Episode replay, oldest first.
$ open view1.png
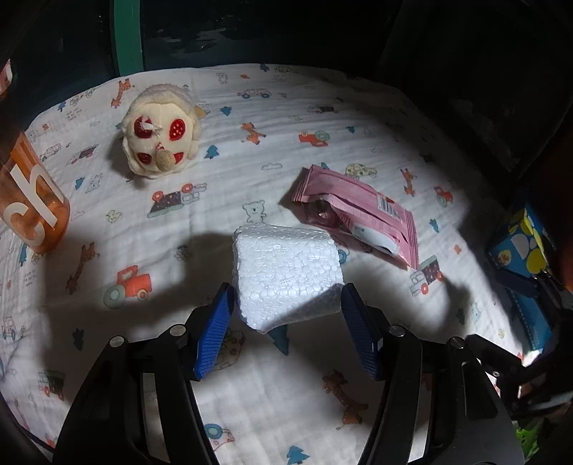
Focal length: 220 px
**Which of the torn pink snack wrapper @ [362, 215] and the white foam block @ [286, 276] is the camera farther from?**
The torn pink snack wrapper

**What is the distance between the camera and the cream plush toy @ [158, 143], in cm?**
14.5 centimeters

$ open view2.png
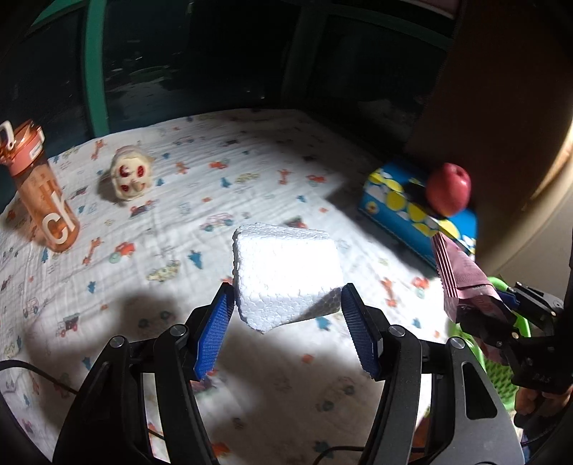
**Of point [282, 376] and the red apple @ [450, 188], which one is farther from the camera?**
The red apple @ [450, 188]

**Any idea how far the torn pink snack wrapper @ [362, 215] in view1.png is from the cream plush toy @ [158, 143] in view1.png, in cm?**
17.7 centimeters

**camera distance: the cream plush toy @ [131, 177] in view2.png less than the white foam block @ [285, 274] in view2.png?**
No

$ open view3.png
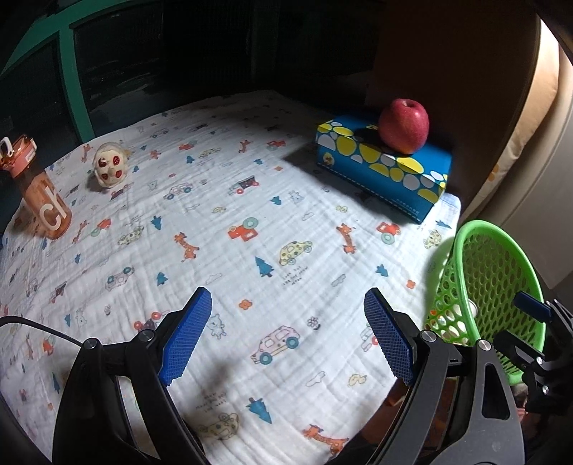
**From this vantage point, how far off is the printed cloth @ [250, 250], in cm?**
27.4 centimeters

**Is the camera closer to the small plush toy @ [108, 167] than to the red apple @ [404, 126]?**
No

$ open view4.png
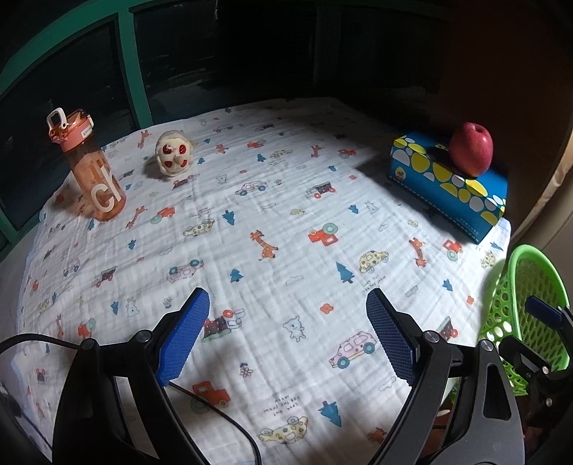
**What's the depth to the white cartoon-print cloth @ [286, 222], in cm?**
31.2 centimeters

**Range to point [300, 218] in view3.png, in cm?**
31.3 centimeters

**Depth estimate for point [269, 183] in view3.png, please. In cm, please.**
35.7 centimeters

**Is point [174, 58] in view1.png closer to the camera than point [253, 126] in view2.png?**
Yes

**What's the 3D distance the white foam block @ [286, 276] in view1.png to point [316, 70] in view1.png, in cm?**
44.5 centimeters

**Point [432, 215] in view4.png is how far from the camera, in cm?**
31.9 centimeters

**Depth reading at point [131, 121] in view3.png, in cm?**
45.1 centimeters

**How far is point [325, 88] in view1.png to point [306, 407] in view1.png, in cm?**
45.8 centimeters

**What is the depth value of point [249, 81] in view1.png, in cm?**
31.6 centimeters

